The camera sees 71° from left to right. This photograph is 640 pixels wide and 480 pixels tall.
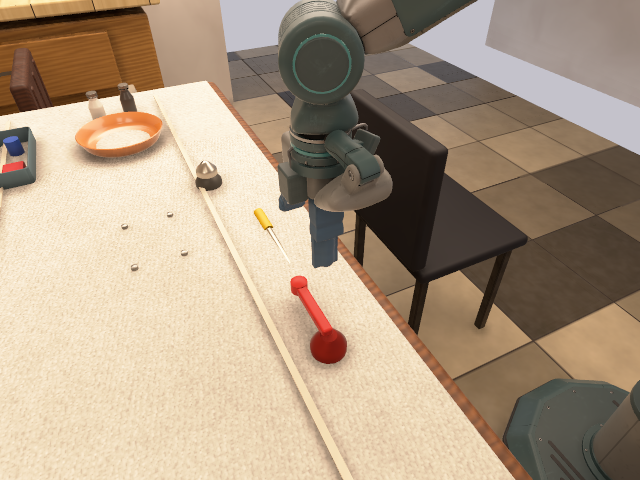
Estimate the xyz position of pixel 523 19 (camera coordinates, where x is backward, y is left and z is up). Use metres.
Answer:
(-3.720, -1.699, 1.841)

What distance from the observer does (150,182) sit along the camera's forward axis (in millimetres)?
958

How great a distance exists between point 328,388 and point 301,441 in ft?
0.25

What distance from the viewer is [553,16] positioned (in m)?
3.47

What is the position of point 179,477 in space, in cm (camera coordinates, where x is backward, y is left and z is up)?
(-49.7, 15.7, -26.5)

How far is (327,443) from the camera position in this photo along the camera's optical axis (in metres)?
0.52

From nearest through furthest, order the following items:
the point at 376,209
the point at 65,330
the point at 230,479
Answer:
the point at 230,479, the point at 65,330, the point at 376,209

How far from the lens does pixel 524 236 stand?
135.2cm

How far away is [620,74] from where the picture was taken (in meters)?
3.15

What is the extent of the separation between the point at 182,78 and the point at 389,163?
7.467ft

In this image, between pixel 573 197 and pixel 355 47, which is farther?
pixel 573 197

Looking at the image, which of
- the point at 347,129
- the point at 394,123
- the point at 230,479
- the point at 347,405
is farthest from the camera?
the point at 394,123

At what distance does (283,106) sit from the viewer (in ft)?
10.36

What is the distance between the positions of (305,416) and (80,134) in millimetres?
899

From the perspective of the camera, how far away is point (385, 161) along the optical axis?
1.18 metres

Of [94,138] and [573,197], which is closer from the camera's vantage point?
[94,138]

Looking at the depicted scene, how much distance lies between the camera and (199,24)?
2.81 m

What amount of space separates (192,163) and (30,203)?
1.090 feet

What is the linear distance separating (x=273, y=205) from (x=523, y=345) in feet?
3.82

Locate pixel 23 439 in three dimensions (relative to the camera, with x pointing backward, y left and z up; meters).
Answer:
(-0.532, 0.354, -0.238)

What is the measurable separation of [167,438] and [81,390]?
5.67 inches

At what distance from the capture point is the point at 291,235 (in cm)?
81.8

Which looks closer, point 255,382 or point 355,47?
point 355,47
